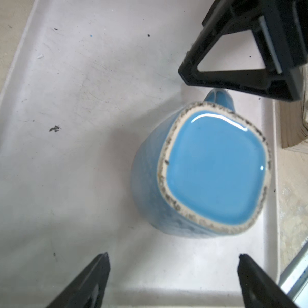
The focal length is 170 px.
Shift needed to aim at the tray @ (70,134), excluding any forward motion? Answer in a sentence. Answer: 9.5 cm to the left and 2.6 cm up should do it.
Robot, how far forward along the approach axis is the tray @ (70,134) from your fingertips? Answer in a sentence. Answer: That'd be 9.1 cm.
